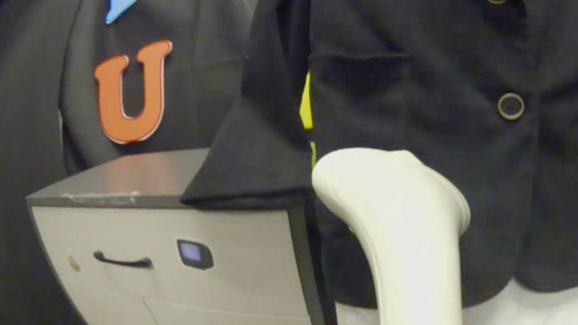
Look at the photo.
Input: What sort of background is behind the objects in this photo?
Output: Dark, black fabric
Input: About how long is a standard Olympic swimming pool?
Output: An Olympic swimming pool is 50 metres long.
Input: Measure how far the grey cabinet seen at (175,277) and the black buttoned jacket seen at (459,84) are from each other. In cm, please.
Output: 40.7 centimetres
Input: Find the distance between the point seen at (551,322) and the camera. In cm, please.
Output: 21.6 centimetres
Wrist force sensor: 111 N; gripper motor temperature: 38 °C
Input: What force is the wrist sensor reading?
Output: 111 N
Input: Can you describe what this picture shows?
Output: A black jacket with round buttons hangs beside a grey box-like cabinet with a dark handle, with a curved cream-coloured object in front and an orange letter U on dark fabric behind.
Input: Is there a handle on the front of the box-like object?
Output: Yes, a dark one
Input: Given the spot at (516,153) and the grey cabinet seen at (175,277), return the one farther from the camera.
Output: the grey cabinet seen at (175,277)
Input: does the black buttoned jacket seen at (459,84) exceed 40 centimetres in distance from the camera
Write 1 for yes and 0 for no.
Output: 0
